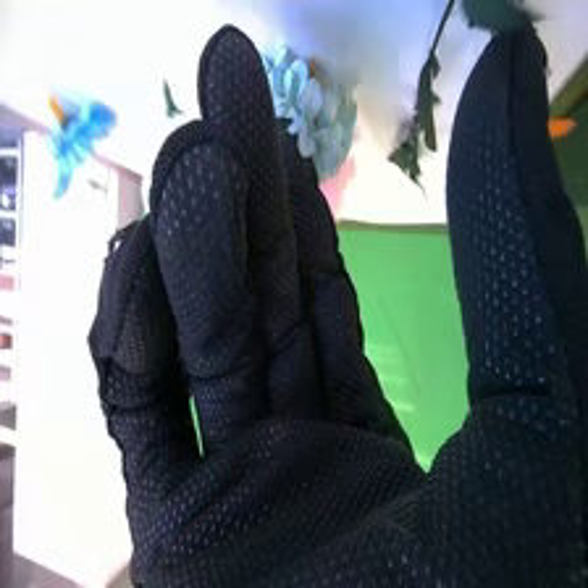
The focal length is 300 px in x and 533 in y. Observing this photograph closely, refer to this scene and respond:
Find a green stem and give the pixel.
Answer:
(423, 116)

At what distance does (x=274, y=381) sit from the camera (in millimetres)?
83

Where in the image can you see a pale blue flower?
(313,111)
